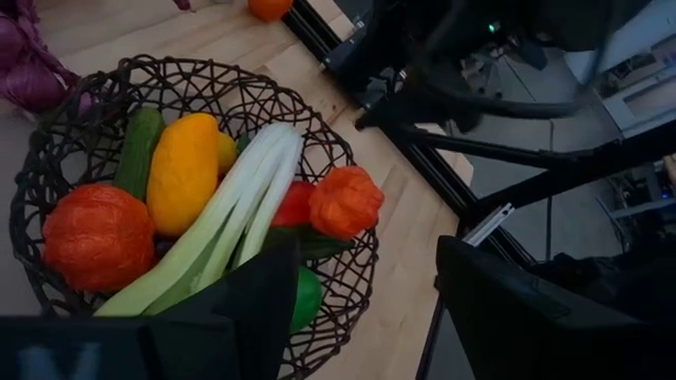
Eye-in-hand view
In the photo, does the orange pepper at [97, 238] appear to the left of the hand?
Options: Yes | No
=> Yes
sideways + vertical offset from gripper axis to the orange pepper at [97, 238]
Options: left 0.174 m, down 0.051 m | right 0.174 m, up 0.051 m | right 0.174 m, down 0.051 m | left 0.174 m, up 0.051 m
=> left 0.174 m, down 0.051 m
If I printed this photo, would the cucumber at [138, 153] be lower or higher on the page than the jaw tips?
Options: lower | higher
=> higher
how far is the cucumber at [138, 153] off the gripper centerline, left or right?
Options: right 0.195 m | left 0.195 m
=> left 0.195 m
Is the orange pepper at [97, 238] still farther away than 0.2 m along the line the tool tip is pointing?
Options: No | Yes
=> No
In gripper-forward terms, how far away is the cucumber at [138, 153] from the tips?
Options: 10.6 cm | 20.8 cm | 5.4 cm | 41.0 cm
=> 20.8 cm
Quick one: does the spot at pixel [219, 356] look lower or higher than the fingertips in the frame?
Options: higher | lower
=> lower
